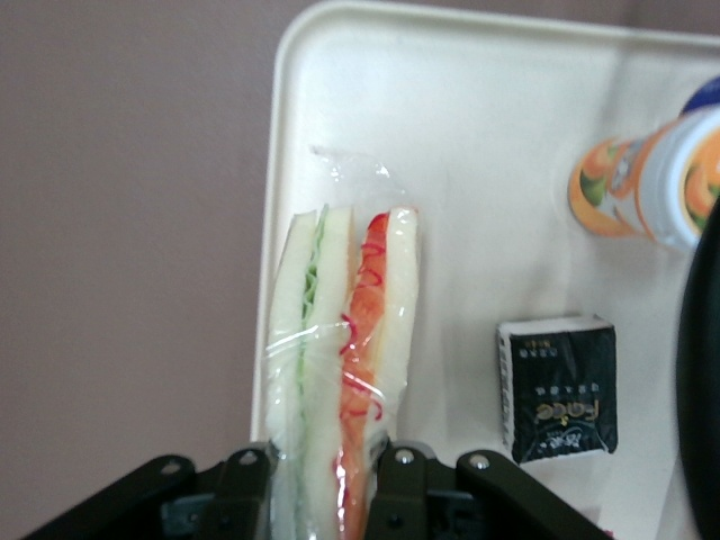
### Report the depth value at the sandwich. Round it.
Around 13 centimetres.

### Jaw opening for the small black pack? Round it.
About 5 centimetres across.

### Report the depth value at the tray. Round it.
About 22 centimetres from the camera.

